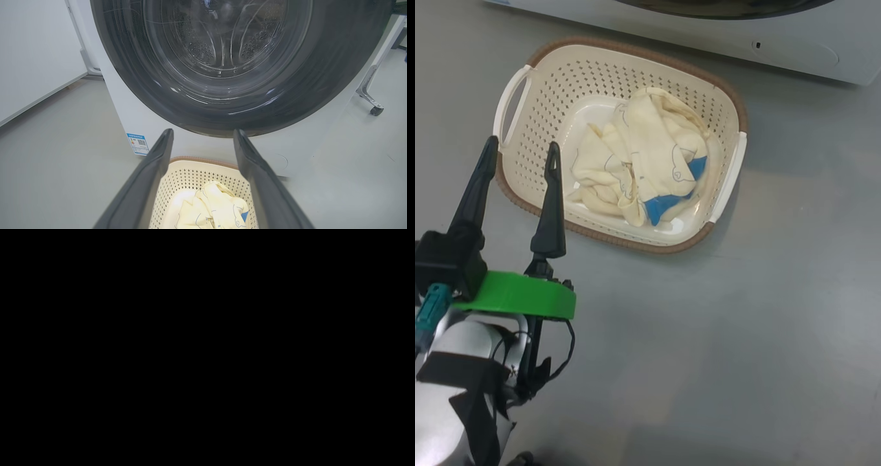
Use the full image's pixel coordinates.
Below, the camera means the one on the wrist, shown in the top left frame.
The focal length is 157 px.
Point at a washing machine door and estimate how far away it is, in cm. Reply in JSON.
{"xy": [127, 80], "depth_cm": 35.3}
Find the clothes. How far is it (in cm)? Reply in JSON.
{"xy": [209, 206], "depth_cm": 36.6}
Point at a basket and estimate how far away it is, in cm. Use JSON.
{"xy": [203, 160], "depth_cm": 43.3}
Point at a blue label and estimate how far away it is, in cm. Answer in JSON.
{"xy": [138, 143], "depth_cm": 54.0}
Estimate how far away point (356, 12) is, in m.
0.209
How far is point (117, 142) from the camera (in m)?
0.679
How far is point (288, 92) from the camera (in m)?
0.307
